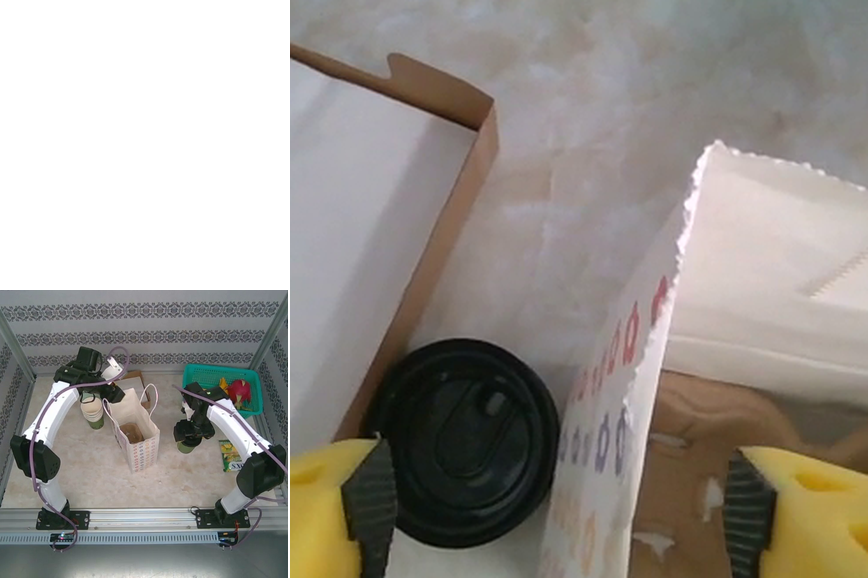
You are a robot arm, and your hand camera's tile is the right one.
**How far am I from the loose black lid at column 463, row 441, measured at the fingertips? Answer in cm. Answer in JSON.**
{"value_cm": 24.0}

